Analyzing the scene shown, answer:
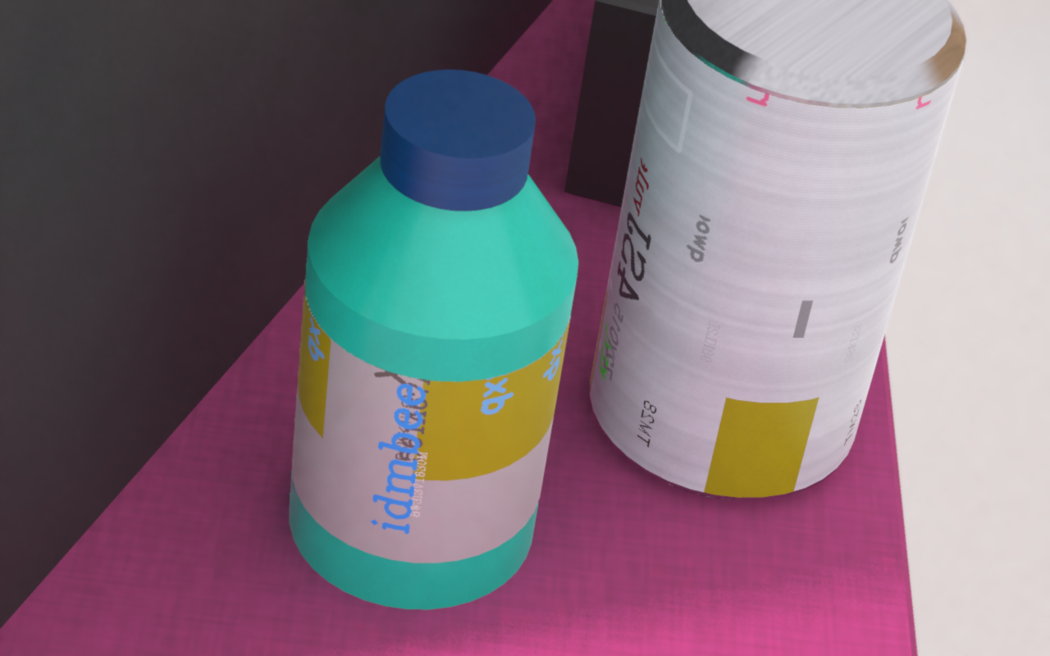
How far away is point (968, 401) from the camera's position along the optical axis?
6.285ft

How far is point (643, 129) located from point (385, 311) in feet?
0.269

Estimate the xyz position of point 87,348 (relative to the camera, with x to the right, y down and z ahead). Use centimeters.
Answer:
(-9.1, 0.4, 48.2)

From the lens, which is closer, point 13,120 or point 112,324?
point 13,120

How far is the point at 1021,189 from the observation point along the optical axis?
215.7cm

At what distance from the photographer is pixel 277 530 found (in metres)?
0.523

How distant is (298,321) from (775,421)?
127 mm

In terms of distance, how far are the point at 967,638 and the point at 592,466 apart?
1.216m

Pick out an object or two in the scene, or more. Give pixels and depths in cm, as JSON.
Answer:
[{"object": "bottle", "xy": [431, 353], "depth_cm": 46.1}]

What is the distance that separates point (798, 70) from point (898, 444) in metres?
1.425

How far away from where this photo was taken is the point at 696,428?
1.738ft

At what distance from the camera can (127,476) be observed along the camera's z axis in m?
0.527

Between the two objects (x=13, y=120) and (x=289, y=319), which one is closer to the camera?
(x=13, y=120)

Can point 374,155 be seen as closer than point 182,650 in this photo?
No

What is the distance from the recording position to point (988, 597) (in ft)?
5.725

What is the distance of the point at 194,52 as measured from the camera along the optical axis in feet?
1.573

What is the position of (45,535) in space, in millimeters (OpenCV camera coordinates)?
(-103, 45, 496)

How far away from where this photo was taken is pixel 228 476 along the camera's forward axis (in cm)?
53.4
